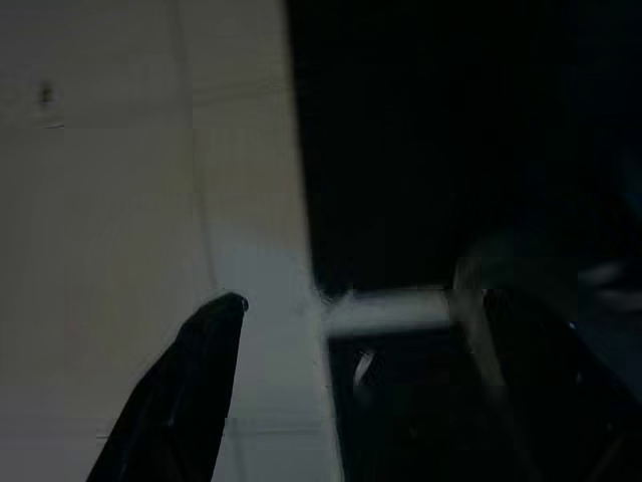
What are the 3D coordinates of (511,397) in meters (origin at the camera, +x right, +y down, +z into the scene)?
(0.042, 0.035, 0.091)

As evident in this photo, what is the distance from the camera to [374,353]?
39.3 cm

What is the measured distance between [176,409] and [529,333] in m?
0.071

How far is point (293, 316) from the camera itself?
417mm

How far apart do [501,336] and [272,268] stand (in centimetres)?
33.9

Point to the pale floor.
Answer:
(121, 181)

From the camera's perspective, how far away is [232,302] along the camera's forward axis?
0.096 meters

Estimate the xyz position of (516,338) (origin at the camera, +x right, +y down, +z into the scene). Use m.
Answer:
(0.042, 0.022, 0.090)

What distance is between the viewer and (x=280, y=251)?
418 mm

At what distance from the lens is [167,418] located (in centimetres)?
6.6

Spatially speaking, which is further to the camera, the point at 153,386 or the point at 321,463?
the point at 321,463

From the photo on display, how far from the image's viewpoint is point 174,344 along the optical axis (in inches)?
3.14

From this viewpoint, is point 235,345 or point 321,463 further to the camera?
point 321,463

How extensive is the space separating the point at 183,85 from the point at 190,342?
42.0 cm

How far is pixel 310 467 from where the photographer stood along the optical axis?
0.421 meters

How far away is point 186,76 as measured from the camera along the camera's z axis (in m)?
0.434
